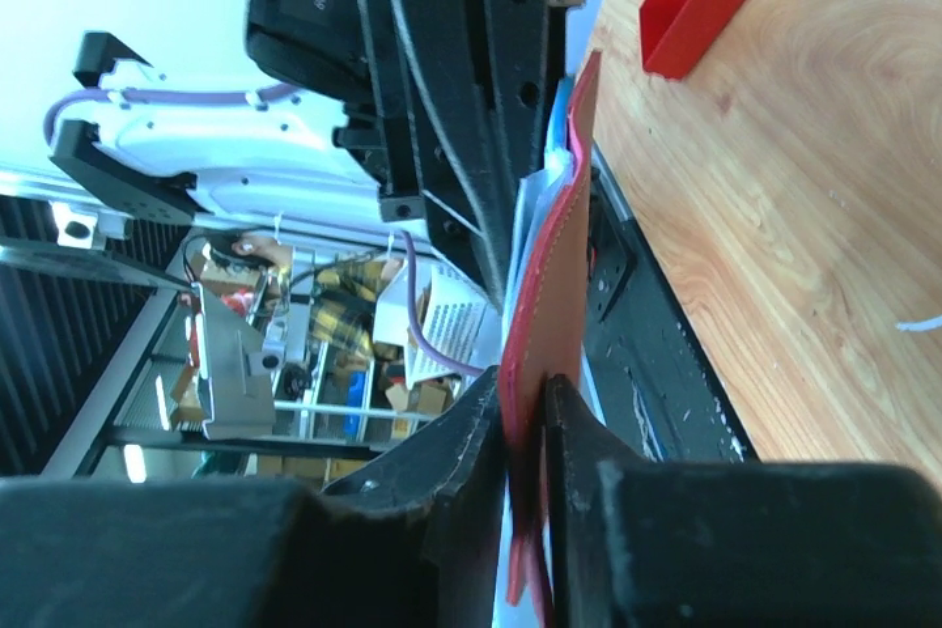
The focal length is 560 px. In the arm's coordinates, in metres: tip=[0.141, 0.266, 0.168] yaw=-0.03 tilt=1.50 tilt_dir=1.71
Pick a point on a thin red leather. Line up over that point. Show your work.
Thin red leather: pixel (540, 356)
Going straight down, the gripper lands at: (941, 438)
Gap right in the image: about 0.020 m, after correcting for the viewing angle (in raw pixels, the point is left of the landing spot)
Gap up in the image: about -0.002 m
Image right, in the arm's axes = (cos(yaw), sin(yaw)) = (cos(-0.03), sin(-0.03)) = (1.000, -0.030)
Image up, in the arm's axes = (-sin(yaw), cos(yaw)) = (0.030, 1.000)
Move = gap right * image right + gap up * image up = 0.020 * (1.000, -0.030) + (-0.002) * (0.030, 1.000) = (0.020, -0.003) m
New position = tip + move = (0.141, 0.266) + (0.020, -0.003) = (0.161, 0.263) m
Length of the move = sqrt(0.020^2 + (-0.003)^2) = 0.02022 m
Lined up before the move (within 0.02 m)? 0.02022 >= 0.02, so no
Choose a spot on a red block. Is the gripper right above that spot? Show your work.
Red block: pixel (683, 25)
Going straight down, the gripper lands at: (941, 438)
Gap right in the image: about -0.053 m
Gap up in the image: about 0.291 m
Image right, in the arm's axes = (cos(yaw), sin(yaw)) = (cos(-0.03), sin(-0.03)) = (1.000, -0.030)
Image up, in the arm's axes = (-sin(yaw), cos(yaw)) = (0.030, 1.000)
Move = gap right * image right + gap up * image up = -0.053 * (1.000, -0.030) + 0.291 * (0.030, 1.000) = (-0.044, 0.293) m
New position = tip + move = (0.141, 0.266) + (-0.044, 0.293) = (0.097, 0.559) m
Length of the move = sqrt((-0.044)^2 + 0.293^2) = 0.296 m
Lined up (within 0.02 m)? 0.296 >= 0.02, so no
